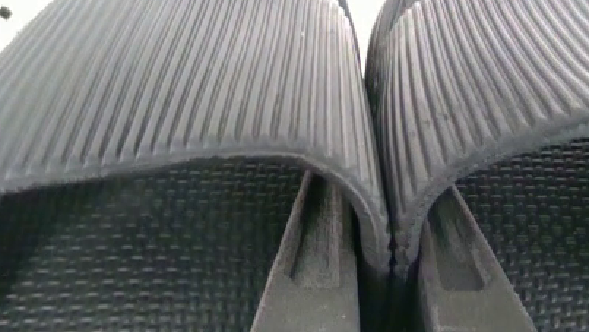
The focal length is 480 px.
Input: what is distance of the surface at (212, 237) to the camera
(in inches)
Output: 4.8 inches
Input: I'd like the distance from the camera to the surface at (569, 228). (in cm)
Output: 11.5 centimetres
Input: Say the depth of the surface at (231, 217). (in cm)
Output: 12.5 centimetres
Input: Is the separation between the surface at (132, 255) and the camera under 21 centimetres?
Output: Yes
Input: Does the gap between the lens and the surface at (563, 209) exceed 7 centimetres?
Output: Yes
